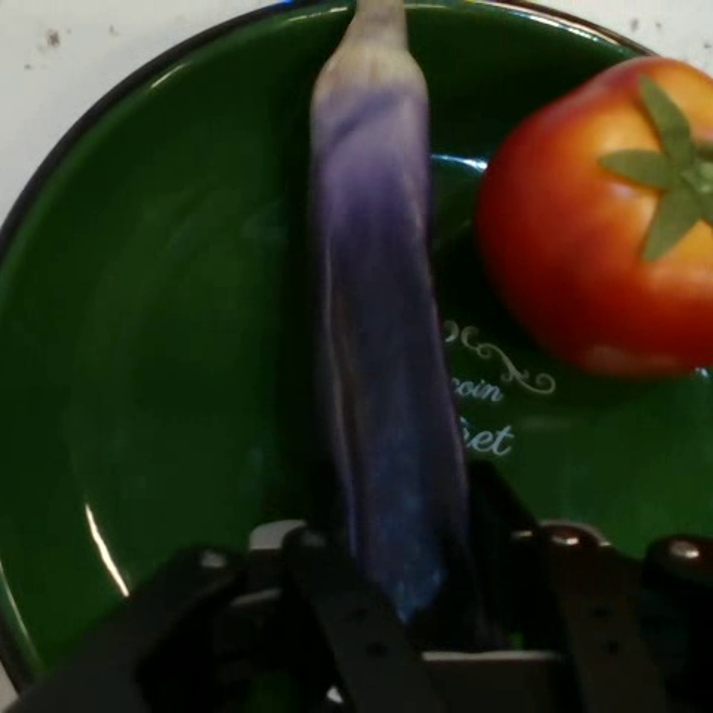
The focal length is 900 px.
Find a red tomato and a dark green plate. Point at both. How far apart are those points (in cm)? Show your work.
Red tomato: pixel (593, 222), depth ~ 19.6 cm
Dark green plate: pixel (134, 388), depth ~ 22.8 cm
Offset in the image plane ~ 11.0 cm
Depth offset = 22.8 - 19.6 = 3.2 cm
Distance = sqrt(offset in the image plane**2 + depth offset**2) = sqrt(11.0**2 + 3.2**2) = 11.5 cm
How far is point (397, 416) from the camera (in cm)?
17.3
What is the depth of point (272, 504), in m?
0.22
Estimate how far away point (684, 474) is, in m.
0.23
